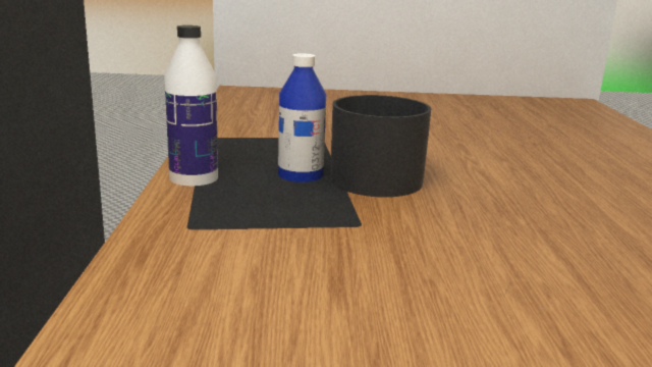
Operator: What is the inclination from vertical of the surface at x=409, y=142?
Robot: 1°
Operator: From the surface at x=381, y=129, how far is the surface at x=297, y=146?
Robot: 5 in
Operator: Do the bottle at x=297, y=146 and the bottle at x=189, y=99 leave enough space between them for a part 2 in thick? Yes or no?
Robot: yes
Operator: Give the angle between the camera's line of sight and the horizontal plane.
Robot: 20°
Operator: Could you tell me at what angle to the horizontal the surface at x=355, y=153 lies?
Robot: 89°
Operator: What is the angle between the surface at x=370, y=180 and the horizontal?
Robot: 89°
